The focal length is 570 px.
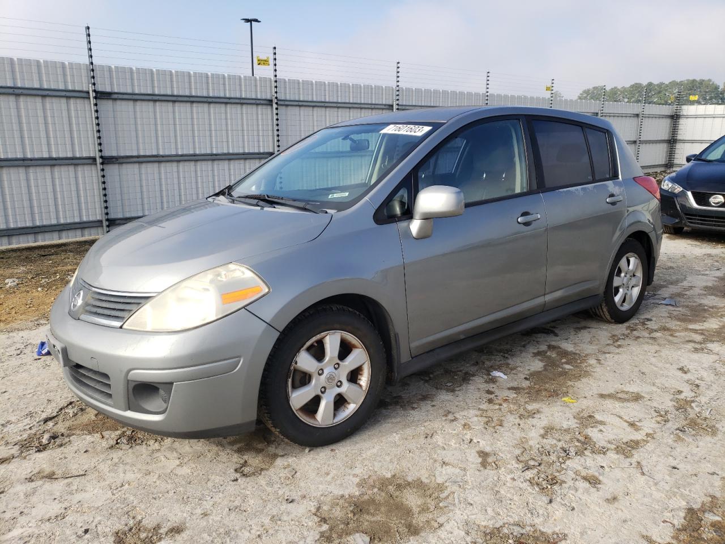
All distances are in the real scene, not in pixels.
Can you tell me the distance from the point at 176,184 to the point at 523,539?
8.84 meters

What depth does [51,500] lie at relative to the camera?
251 centimetres

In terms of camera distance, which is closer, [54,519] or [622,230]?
[54,519]

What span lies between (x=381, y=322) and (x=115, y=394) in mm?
1329

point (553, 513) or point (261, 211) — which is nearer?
point (553, 513)

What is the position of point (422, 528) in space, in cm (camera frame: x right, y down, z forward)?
(24, 102, 229)

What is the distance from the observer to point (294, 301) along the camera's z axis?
2590 millimetres

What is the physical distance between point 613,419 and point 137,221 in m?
2.96

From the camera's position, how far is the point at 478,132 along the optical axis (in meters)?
3.59

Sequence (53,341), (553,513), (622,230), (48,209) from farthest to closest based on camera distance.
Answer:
(48,209), (622,230), (53,341), (553,513)

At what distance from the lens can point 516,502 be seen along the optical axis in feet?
8.00

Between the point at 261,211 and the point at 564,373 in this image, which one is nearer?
the point at 261,211

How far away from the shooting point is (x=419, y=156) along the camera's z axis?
3223mm

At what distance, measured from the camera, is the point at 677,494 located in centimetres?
248

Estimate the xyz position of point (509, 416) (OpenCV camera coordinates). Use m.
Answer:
(0.82, 0.80, 3.20)

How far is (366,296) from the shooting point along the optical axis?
289cm

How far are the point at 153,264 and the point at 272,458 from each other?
3.59 feet

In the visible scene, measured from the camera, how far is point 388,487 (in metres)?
2.57

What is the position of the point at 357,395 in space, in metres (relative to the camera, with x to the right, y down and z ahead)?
(-0.03, 0.63, 2.92)

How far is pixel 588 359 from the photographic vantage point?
13.2ft

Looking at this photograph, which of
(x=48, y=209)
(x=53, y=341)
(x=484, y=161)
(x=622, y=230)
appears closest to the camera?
(x=53, y=341)

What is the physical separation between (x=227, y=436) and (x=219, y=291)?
66cm

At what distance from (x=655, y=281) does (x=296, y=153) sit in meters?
4.34
